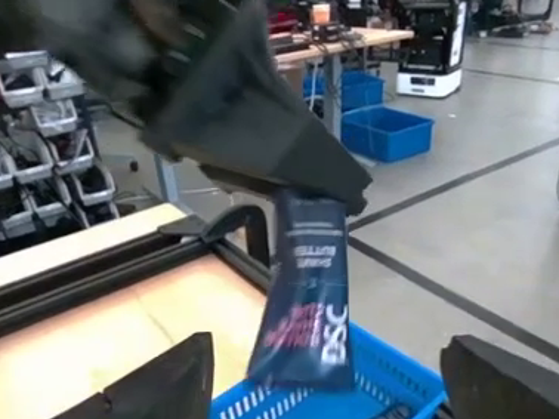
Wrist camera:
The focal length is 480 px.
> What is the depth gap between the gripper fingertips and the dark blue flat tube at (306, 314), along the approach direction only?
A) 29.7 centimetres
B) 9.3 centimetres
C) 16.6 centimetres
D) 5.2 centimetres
D
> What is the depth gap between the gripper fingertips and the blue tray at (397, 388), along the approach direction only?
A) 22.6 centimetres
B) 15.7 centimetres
A
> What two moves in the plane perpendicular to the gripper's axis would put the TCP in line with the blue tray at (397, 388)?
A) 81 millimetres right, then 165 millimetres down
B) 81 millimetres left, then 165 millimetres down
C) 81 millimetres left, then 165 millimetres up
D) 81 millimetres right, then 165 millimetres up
A
